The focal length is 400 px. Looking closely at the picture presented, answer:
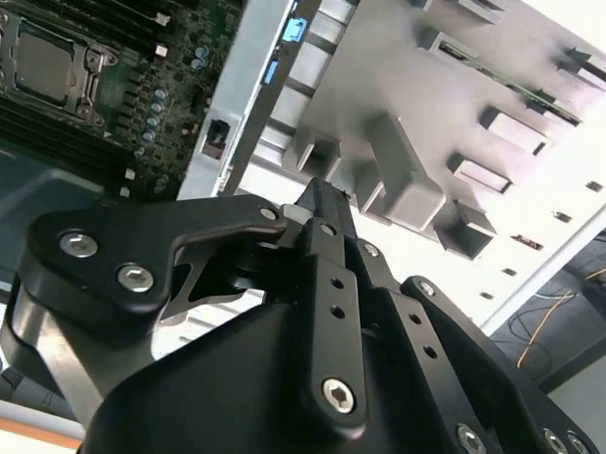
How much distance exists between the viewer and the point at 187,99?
32.7 centimetres

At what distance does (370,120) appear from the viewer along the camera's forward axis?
34.7cm

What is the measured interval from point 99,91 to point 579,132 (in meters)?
0.422

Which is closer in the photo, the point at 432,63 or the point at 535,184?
the point at 432,63

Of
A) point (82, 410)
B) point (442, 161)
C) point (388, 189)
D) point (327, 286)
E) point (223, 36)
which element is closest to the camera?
point (82, 410)

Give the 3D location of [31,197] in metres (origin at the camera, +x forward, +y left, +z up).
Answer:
(0.327, 0.230, 0.025)

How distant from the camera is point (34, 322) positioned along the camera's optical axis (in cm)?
7.4

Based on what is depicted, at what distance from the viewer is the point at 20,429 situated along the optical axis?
753 mm

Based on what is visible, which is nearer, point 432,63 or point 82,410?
point 82,410

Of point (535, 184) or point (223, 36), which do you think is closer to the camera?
point (223, 36)

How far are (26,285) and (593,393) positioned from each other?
6.784 ft

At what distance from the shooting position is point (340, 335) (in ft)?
0.263

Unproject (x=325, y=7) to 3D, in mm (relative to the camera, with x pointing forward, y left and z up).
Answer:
(305, -18, 172)

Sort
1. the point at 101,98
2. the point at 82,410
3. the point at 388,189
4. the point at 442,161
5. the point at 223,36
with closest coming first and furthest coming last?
1. the point at 82,410
2. the point at 388,189
3. the point at 223,36
4. the point at 101,98
5. the point at 442,161

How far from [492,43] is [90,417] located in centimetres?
35.4

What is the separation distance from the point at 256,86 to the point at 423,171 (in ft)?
0.396

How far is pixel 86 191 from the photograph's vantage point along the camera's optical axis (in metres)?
0.365

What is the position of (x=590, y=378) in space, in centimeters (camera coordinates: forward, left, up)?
(162.6, -117.8, -62.3)

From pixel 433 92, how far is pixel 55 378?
1.093 feet

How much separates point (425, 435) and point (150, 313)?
0.175ft

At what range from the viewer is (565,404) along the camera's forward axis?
5.558 feet

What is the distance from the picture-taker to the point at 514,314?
1555mm

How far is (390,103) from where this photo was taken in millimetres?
337
